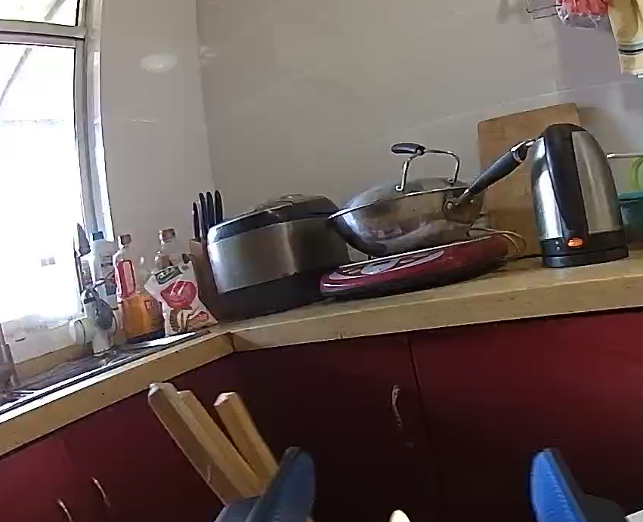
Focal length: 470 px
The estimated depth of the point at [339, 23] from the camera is 4 feet.
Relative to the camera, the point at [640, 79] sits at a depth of 3 feet.
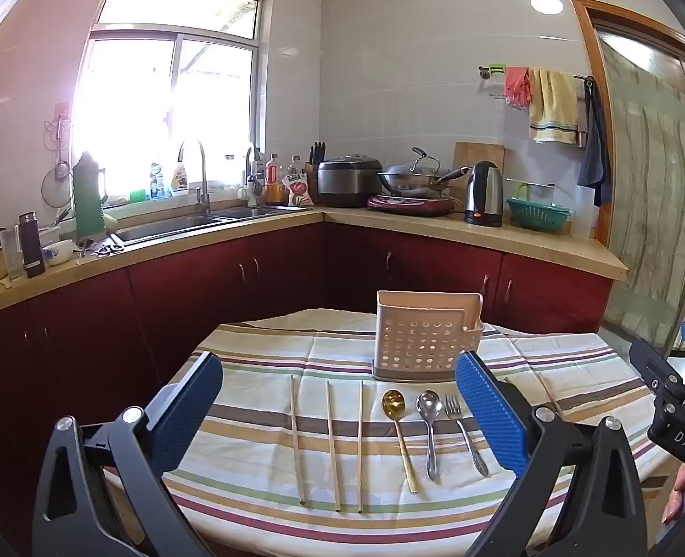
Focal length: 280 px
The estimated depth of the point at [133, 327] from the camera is 2 feet.
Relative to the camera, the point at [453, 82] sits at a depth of 4 feet.
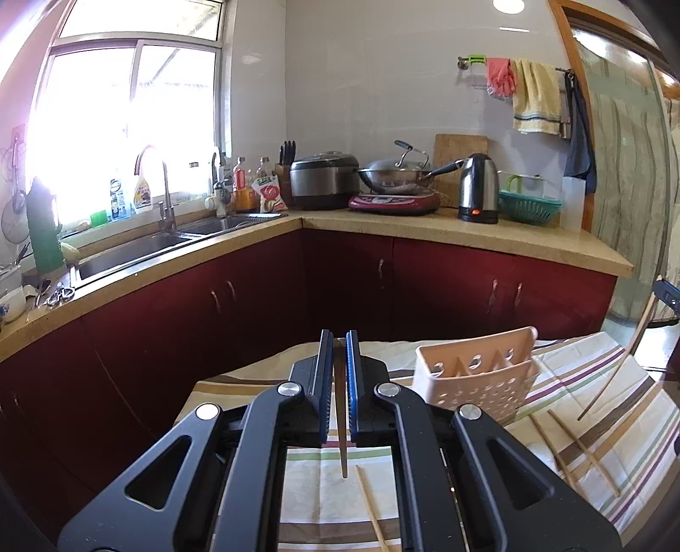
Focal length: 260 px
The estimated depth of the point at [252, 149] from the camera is 4 feet.
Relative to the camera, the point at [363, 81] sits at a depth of 4 feet.
